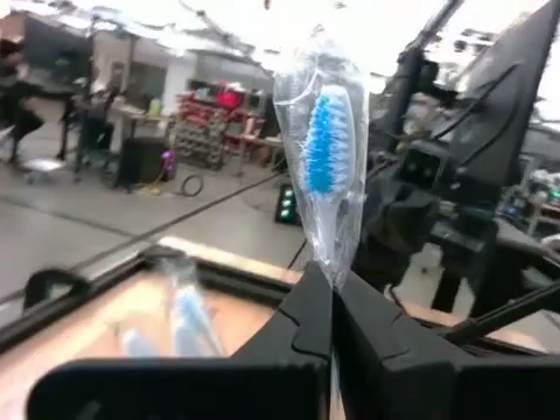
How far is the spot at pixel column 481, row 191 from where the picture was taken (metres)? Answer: I'd estimate 0.923 metres.
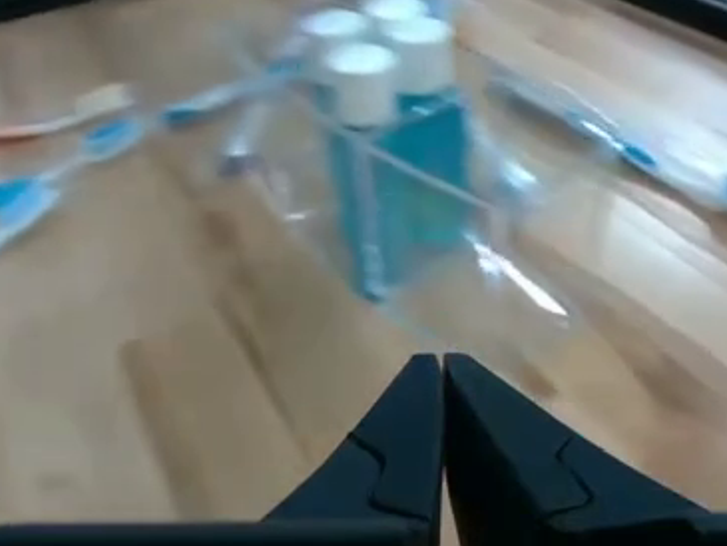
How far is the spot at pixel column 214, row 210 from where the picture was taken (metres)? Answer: I'd estimate 0.327 metres.
